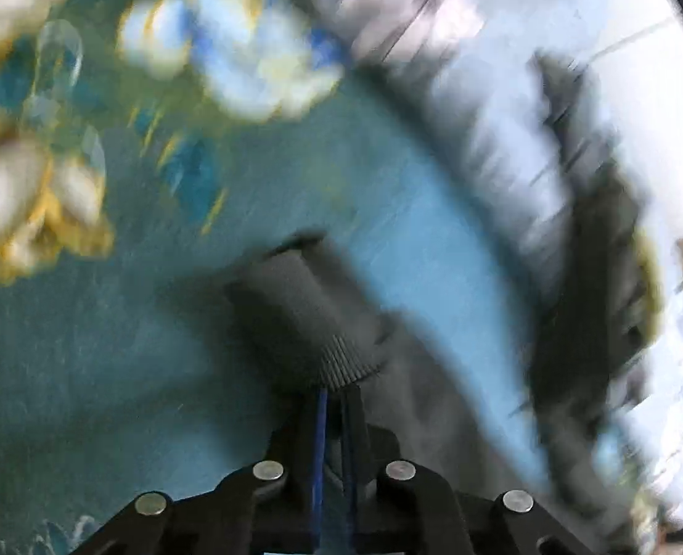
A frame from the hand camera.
[INFO] the point at x=190, y=379 depth from viewpoint (centimetres): 15
[INFO] the point at x=190, y=379 → the point at x=573, y=423 length (centimetres): 33
[INFO] the point at x=89, y=451 range from camera (centimetres): 12
[INFO] the point at x=560, y=83 camera distance (centimetres): 34
